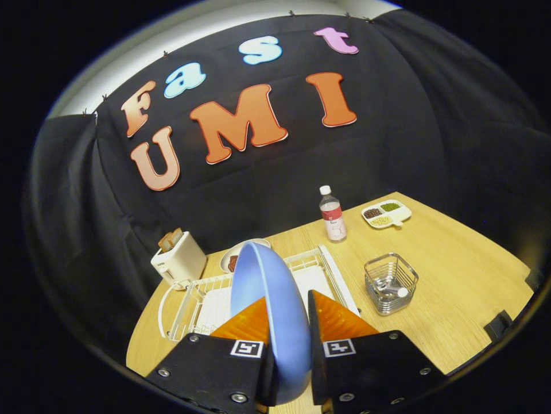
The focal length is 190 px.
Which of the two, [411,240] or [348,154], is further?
[348,154]

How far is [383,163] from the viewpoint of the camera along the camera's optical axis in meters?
0.702

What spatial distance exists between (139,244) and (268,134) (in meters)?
0.894

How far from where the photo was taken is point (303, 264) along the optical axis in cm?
49.1

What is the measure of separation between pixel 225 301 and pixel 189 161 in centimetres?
62.6

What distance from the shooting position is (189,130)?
67.3cm

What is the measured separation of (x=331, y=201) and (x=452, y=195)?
0.767 metres

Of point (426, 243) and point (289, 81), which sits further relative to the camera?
point (289, 81)

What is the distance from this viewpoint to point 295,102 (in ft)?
2.056

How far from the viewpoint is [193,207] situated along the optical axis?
2.633ft

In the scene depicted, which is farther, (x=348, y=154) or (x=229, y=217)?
(x=229, y=217)

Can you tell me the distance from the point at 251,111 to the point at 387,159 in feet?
2.010

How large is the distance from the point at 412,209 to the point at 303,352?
690 mm

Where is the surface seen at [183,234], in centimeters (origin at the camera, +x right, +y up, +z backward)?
(-35.1, -11.7, -65.0)

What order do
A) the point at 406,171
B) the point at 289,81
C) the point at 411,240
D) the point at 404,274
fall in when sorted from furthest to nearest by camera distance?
the point at 406,171 → the point at 289,81 → the point at 411,240 → the point at 404,274

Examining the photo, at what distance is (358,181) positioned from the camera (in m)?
0.740

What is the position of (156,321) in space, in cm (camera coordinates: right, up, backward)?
(-41.2, -42.0, -41.2)

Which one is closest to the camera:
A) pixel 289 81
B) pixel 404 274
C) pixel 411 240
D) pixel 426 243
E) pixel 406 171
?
pixel 404 274

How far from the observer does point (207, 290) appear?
0.515m

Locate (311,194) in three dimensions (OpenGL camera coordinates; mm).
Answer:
(147, 62, -766)

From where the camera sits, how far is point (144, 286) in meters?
0.729

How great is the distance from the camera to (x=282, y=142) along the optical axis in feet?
2.270

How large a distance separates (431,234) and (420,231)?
4.0 centimetres
